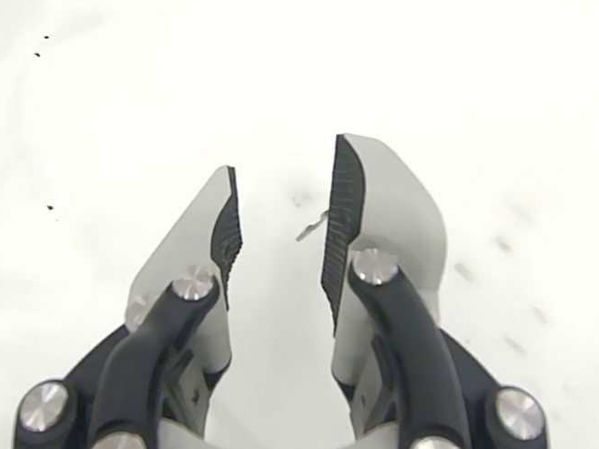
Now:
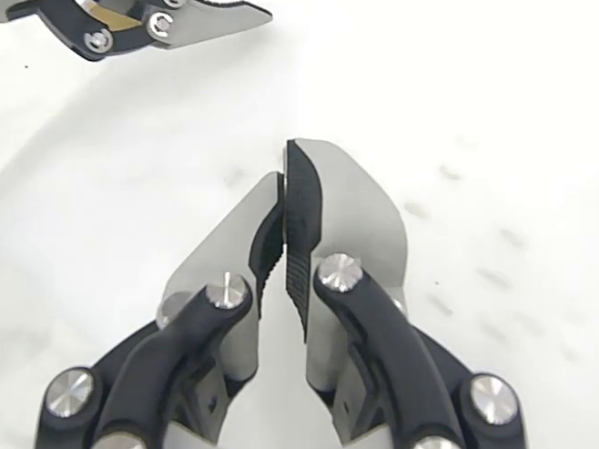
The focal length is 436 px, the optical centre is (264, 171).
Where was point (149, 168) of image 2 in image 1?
[178, 108]
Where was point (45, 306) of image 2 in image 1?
[16, 262]
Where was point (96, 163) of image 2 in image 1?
[97, 82]
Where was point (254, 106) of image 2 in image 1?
[342, 56]
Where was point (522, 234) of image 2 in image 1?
out of view
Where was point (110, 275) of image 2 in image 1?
[112, 242]
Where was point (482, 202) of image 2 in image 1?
out of view
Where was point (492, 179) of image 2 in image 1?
out of view
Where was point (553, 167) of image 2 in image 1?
out of view
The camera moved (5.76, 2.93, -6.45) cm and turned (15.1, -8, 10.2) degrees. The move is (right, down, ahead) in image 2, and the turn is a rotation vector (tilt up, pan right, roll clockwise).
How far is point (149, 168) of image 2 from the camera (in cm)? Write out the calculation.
In image 1: (178, 108)
Lens distortion: small
Corrected for the turn = (178, 108) rotated by (-15.1, 8, -10.2) degrees = (241, 234)
Disparity in x = 241 - 149 = 92 px
Pixels from centre = 241 - 264 = -23 px
Depth = (focal length · move right - pixels from centre · move ahead) / disparity = (436 · 5.76 - (-23) · (-6.45)) / 92 = (2511.36 - 148.35) / 92 = 2363.01 / 92 = 25.7 cm
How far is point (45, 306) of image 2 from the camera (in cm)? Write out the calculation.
In image 1: (16, 262)
Lens distortion: too large to triangulate
Estimated depth ≈ 25.3 cm
